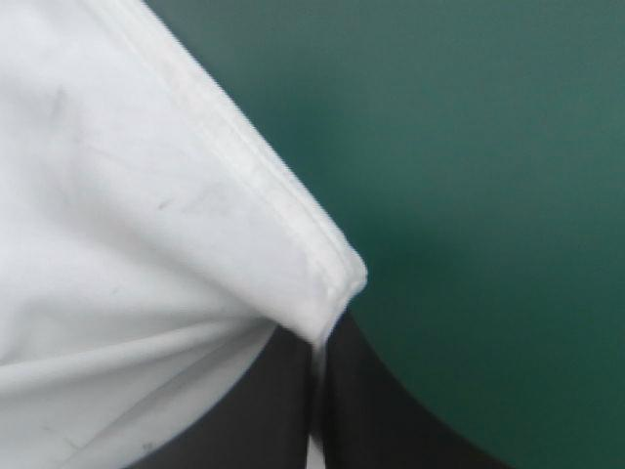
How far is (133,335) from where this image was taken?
130mm

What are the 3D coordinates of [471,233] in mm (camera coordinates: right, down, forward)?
(42, 6, 129)

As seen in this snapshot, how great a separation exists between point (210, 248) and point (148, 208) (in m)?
0.019

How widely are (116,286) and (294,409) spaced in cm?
7.1

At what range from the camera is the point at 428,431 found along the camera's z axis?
2.71 inches

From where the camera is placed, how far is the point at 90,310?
0.423ft

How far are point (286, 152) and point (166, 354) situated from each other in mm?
62

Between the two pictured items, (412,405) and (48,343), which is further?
(48,343)

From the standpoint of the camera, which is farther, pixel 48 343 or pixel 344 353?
pixel 48 343

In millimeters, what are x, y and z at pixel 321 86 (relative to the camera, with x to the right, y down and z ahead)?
(3, -32, 122)

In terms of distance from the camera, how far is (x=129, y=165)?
12.4cm

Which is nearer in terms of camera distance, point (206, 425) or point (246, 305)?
point (206, 425)

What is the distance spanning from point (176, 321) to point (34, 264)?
4.1cm

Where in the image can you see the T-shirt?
(332, 283)

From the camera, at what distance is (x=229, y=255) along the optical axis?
0.392ft

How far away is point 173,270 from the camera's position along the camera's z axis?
0.409ft

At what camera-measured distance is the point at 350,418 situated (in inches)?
2.89

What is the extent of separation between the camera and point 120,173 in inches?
4.87
